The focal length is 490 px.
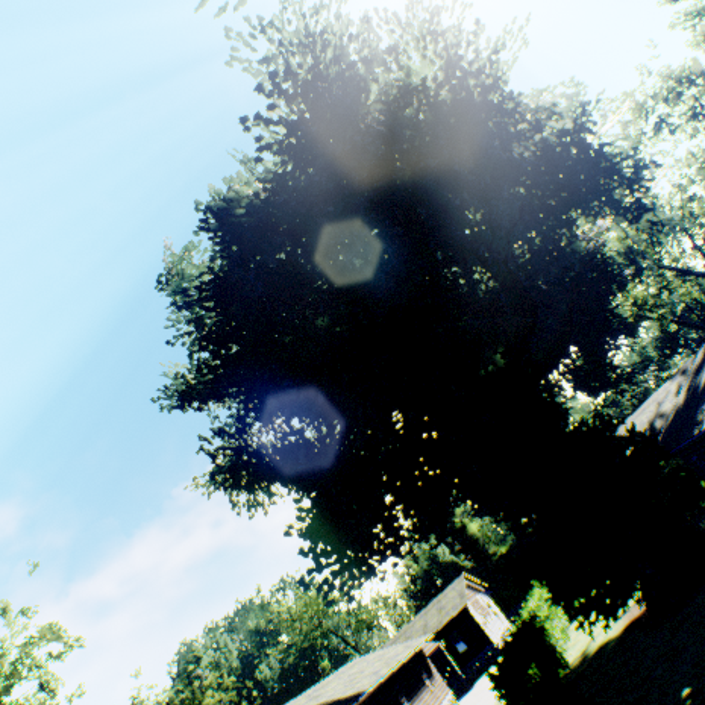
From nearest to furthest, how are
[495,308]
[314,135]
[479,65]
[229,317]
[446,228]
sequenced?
1. [479,65]
2. [314,135]
3. [446,228]
4. [229,317]
5. [495,308]

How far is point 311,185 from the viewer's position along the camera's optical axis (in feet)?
61.5

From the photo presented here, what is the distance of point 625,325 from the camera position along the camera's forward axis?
99.8 ft

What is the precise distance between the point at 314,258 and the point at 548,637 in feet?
68.2

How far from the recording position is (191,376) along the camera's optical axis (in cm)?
3090

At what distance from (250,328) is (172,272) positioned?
8124 mm

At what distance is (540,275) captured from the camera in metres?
27.0

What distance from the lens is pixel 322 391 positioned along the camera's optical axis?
22.8 metres

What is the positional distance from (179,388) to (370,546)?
14255 millimetres

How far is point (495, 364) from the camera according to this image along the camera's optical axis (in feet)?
77.9

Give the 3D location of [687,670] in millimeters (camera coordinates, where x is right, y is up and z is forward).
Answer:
(8440, -8017, 13239)

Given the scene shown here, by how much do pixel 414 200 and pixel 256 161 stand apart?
667 cm

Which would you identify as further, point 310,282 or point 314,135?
point 310,282

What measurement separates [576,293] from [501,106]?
17811 millimetres

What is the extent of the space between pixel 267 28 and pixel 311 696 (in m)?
35.5

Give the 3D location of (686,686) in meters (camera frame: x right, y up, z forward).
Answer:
(7.97, -7.98, 12.58)

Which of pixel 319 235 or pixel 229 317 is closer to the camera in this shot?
pixel 319 235

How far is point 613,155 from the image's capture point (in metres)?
22.3

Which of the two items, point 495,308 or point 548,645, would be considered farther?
point 495,308

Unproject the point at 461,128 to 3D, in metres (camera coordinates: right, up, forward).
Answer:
(3.26, 6.85, 14.56)

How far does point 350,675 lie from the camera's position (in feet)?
107

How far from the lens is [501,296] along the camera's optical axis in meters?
30.0

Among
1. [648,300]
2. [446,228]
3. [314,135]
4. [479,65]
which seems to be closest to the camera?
[479,65]
